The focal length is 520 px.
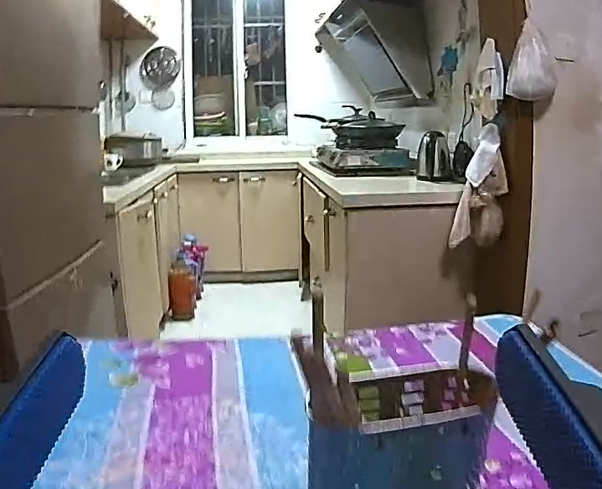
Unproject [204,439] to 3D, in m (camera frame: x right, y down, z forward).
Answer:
(-0.103, 0.216, 0.534)

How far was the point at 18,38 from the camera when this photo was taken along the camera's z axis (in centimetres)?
79.5

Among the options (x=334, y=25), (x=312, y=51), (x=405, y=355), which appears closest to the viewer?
(x=405, y=355)

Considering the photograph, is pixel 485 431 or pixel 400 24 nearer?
pixel 485 431

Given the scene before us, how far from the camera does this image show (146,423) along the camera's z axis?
0.56 metres

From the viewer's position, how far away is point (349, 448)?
1.113 ft

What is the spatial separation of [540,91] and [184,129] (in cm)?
259.4

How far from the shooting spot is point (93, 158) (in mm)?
1223

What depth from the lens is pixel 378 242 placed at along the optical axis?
182.2cm

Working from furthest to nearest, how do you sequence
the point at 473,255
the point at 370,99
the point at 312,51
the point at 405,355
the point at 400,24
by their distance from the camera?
the point at 312,51 > the point at 370,99 > the point at 400,24 > the point at 473,255 > the point at 405,355

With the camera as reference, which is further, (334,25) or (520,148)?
(334,25)

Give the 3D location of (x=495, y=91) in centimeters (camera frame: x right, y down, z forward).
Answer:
(63.2, -47.8, 153.0)

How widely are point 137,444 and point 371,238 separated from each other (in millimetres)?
1388

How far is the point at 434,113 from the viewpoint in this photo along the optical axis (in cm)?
228.2

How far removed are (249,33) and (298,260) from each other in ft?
5.45

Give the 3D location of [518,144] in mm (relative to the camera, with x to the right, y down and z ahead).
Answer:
(707, -308, 1544)

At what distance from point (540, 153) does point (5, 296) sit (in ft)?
5.02

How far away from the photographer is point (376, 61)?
253.7 centimetres

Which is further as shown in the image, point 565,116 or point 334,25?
point 334,25

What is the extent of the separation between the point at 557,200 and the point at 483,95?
0.43 meters

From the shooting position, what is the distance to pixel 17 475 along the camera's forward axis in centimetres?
8.2

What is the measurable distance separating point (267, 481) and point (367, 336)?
0.36 metres

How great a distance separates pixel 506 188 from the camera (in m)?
1.58
